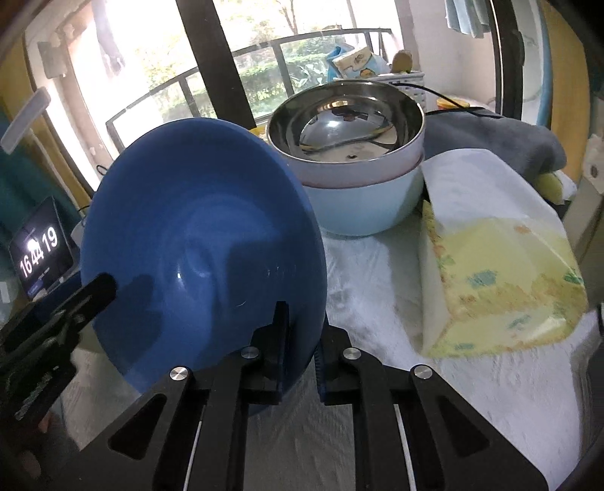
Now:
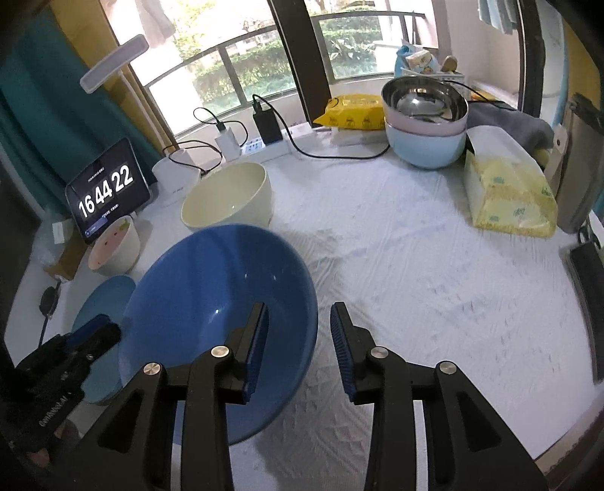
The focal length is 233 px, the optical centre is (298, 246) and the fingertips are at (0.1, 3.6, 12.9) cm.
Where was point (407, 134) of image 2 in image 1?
[318, 190]
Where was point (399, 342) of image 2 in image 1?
out of view
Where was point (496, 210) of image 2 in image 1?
[470, 335]
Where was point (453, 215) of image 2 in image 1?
[387, 332]
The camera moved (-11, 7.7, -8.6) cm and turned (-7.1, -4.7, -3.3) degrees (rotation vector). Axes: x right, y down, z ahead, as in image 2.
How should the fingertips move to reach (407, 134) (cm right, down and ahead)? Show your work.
In image 1: (318, 190)
Lens distortion: too large to triangulate
Depth by eye ~ 23.1 cm
Right of the camera ~ 12.9 cm
Down from the camera ~ -13.3 cm
From the fingertips = (right, down, depth) - fingertips = (12.9, -13.3, 23.1) - (0.1, 3.6, 12.9) = (12.8, -16.9, 10.2) cm
If I closed now, would that point be between the fingertips? no
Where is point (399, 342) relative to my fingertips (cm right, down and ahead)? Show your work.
In image 1: out of view, so can't triangulate
Depth by eye ~ 16.3 cm
Right of the camera ~ 8.1 cm
Down from the camera ~ 7.7 cm
From the fingertips = (right, down, depth) - fingertips = (8.1, 7.7, 16.3) - (0.1, 3.6, 12.9) = (8.0, 4.1, 3.4) cm
If I closed now, would that point be between the fingertips? no
